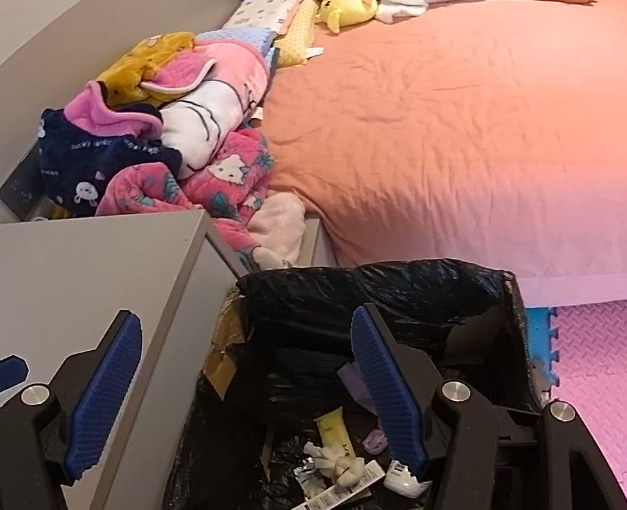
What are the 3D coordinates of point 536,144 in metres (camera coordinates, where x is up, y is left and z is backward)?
(0.208, -0.468, -0.694)

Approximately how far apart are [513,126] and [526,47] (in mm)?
356

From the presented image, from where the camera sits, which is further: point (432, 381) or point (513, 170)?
point (513, 170)

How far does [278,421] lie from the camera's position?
20.53 inches

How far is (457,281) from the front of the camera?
14.87 inches

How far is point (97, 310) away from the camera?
36.1 cm

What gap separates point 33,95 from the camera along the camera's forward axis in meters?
0.609

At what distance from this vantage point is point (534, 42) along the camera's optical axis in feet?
2.849

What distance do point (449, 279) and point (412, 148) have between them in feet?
1.573

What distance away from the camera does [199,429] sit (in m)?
0.375

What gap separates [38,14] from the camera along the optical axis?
582 mm

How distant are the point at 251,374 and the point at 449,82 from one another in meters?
0.809

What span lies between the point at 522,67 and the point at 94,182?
101.2 cm

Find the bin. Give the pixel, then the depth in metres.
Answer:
(375, 291), 0.421 metres

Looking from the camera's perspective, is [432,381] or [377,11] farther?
[377,11]

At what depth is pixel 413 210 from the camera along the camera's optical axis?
29.37 inches

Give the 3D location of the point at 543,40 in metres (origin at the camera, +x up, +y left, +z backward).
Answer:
(0.574, -0.693, -0.863)

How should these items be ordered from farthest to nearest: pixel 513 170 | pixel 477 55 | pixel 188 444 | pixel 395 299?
pixel 477 55
pixel 513 170
pixel 395 299
pixel 188 444
